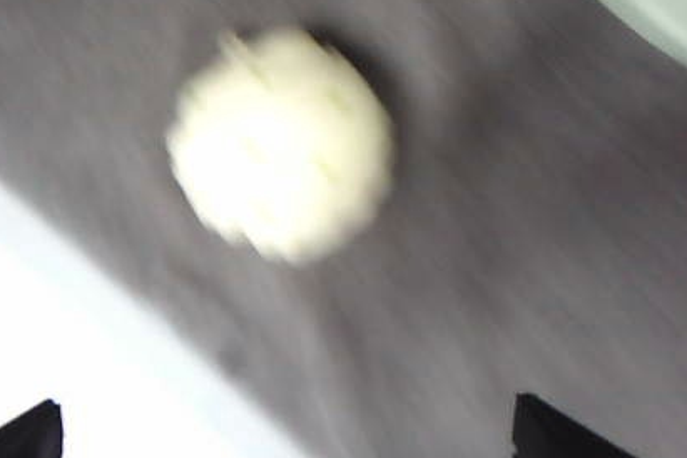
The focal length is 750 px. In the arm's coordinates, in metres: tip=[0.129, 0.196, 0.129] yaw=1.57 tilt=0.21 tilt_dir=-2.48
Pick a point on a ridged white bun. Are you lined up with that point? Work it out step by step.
Ridged white bun: pixel (279, 139)
Spot straight below the gripper: (336, 270)
Offset right in the picture ≈ -0.013 m
Offset up in the picture ≈ 0.041 m
Picture right, in the arm's axes = (cos(yaw), sin(yaw)) = (cos(1.57), sin(1.57)) = (0.001, 1.000)
Picture up, in the arm's axes = (-sin(yaw), cos(yaw)) = (-1.000, 0.001)
Move = offset right × picture right + offset up × picture up = -0.013 × (0.001, 1.000) + 0.041 × (-1.000, 0.001) = (-0.041, -0.013) m
Goal = tip + move = (0.129, 0.196) + (-0.041, -0.013) = (0.088, 0.183) m
Distance to move = √((-0.041)² + (-0.013)²) = 0.043 m
Lined up (within 0.02 m)? 0.043 ≥ 0.02, so no
